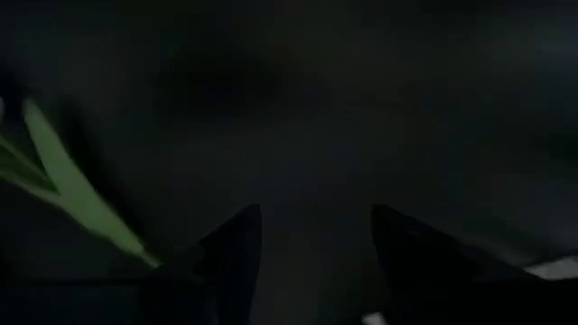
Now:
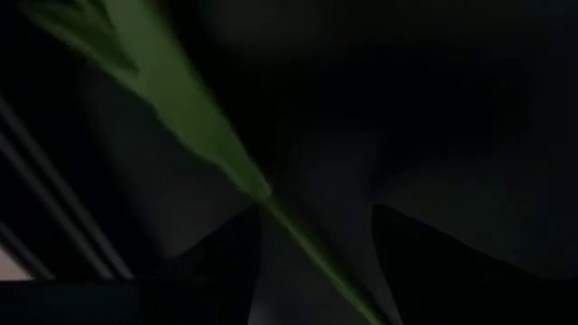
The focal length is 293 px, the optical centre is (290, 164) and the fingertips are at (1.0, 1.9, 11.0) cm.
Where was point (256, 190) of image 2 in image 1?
[135, 248]
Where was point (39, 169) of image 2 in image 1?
out of view
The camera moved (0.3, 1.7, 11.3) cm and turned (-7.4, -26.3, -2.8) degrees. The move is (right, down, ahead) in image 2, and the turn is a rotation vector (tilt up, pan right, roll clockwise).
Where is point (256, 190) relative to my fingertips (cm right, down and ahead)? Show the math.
In image 1: (135, 248)
Lens distortion: small, but the shift is too small to rely on once the turn is undone
Estimated depth ≈ 11.4 cm
Right of the camera = (x - centre x) · depth / focal length = (256 - 290) · 11.4 / 293 = -1.3 cm
Down from the camera = (y - centre y) · depth / focal length = (190 - 164) · 11.4 / 293 = 1.0 cm
From the fingertips = (right, down, depth) - fingertips = (-1.3, 1.0, 11.4) - (1.0, 1.9, 11.0) = (-2.3, -0.9, 0.4) cm
Between the fingers? maybe
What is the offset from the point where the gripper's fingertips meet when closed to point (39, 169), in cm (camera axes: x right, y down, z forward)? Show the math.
In image 1: out of view, so can't triangulate
Estimated depth ≈ 12.8 cm
Right of the camera = (x - centre x) · depth / focal length = (39 - 290) · 12.8 / 293 = -11.0 cm
Down from the camera = (y - centre y) · depth / focal length = (169 - 164) · 12.8 / 293 = 0.2 cm
From the fingertips = (right, down, depth) - fingertips = (-11.0, 0.2, 12.8) - (1.0, 1.9, 11.0) = (-12.0, -1.7, 1.8) cm
Between the fingers? no
